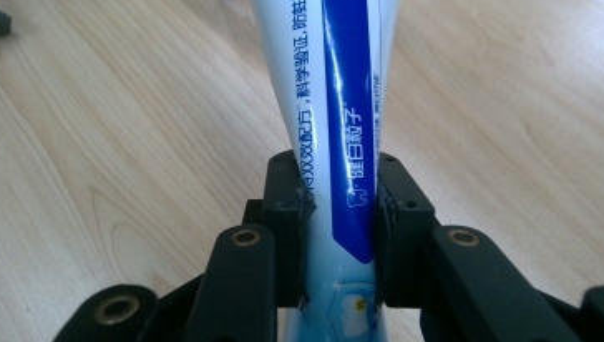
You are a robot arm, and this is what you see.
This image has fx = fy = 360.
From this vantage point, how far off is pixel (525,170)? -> The camera is 221mm from pixel (525,170).
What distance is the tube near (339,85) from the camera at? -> Looks like 80mm.
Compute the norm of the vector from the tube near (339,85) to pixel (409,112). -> Around 169mm.
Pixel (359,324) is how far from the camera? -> Close to 83mm.
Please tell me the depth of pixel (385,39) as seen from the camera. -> 83mm.
